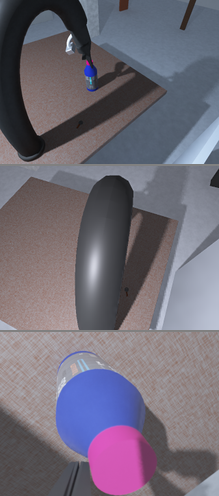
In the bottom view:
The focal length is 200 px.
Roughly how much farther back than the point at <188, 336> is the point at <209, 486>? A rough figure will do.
120 cm.
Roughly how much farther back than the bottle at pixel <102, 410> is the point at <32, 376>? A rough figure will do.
12 cm.
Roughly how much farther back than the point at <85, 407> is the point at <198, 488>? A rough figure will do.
133 cm.
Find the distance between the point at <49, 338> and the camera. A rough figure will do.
22 cm.
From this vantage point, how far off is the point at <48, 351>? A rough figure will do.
22 cm.
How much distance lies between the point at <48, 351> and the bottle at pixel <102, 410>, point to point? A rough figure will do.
15 cm.
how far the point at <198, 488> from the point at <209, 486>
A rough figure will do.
9 cm.
